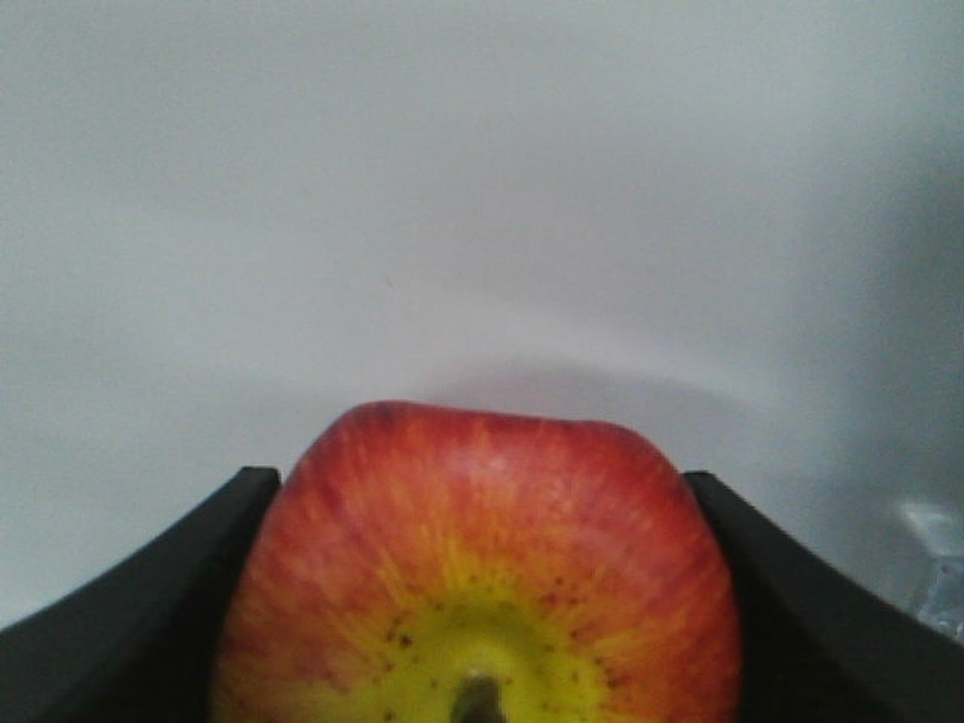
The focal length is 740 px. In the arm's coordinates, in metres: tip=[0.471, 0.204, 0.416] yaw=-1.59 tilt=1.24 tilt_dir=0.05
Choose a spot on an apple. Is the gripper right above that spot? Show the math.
Apple: pixel (482, 603)
Spot straight below the gripper: (484, 528)
Gap right in the image ≈ 0.003 m
Gap up in the image ≈ -0.025 m
Image right, in the arm's axes = (cos(yaw), sin(yaw)) = (cos(-1.59), sin(-1.59)) = (-0.019, -1.000)
Image up, in the arm's axes = (-sin(yaw), cos(yaw)) = (1.000, -0.019)
Move = gap right · image right + gap up · image up = 0.003 · (-0.019, -1.000) + (-0.025) · (1.000, -0.019) = (-0.025, -0.003) m
Goal = tip + move = (0.471, 0.204) + (-0.025, -0.003) = (0.446, 0.201) m
Length of the move = √((-0.025)² + (-0.003)²) = 0.025 m
Lined up (within 0.02 m)? 0.025 ≥ 0.02, so no
